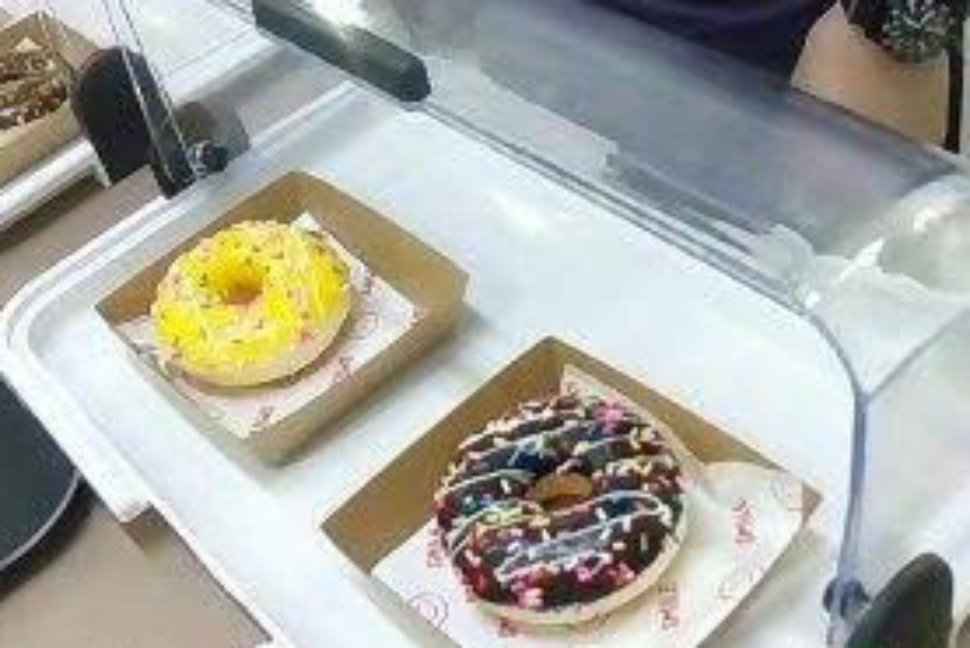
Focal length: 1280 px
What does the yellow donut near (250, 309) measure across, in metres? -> Best guess: 0.088 m.
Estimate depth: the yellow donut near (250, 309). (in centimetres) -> 56.4 cm from the camera.
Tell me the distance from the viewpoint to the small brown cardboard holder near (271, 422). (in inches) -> The depth is 20.9 in.
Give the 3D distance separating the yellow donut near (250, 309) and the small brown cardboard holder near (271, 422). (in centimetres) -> Just about 5.9 cm.
